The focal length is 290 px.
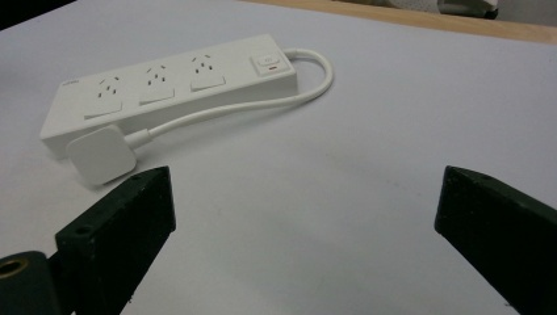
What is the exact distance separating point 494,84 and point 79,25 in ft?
1.810

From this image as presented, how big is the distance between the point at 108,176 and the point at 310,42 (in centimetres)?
25.1

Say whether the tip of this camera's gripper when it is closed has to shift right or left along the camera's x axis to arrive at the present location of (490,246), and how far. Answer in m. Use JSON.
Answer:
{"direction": "right", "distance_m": 0.048}

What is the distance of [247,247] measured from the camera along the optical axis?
16.8cm

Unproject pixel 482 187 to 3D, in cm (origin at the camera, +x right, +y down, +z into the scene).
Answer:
(5.5, 0.8, 7.7)

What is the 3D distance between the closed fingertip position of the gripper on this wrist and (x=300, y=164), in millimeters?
95

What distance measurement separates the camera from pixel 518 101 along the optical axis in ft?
0.762

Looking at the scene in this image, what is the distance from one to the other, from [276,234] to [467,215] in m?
0.110

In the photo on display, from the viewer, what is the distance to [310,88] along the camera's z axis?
0.884ft

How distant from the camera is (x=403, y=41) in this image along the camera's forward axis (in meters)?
0.315

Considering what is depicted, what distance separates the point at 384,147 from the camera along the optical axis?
0.693ft

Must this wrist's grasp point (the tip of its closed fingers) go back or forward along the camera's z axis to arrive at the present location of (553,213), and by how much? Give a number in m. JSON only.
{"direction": "back", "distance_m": 0.048}

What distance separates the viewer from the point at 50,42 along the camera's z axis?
402 millimetres

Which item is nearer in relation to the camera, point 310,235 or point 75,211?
point 310,235

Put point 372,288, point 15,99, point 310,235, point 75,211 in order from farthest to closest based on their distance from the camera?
point 15,99
point 75,211
point 310,235
point 372,288

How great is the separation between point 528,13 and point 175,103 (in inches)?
84.86

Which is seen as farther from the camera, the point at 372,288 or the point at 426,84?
the point at 426,84

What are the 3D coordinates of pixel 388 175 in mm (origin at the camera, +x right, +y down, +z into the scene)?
(75, 12, 194)

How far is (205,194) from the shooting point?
19.7cm

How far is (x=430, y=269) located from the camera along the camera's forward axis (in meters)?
0.150

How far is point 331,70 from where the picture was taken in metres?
0.278

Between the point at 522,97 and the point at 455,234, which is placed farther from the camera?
the point at 522,97

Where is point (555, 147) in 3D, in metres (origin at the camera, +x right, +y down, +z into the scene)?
(0.192, -0.007, 0.197)

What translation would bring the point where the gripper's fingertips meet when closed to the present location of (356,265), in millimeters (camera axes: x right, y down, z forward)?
(34, 53, 43)

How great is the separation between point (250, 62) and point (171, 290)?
197mm

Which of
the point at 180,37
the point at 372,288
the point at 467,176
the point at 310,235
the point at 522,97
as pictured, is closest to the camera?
the point at 467,176

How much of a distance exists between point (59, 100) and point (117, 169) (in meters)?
0.107
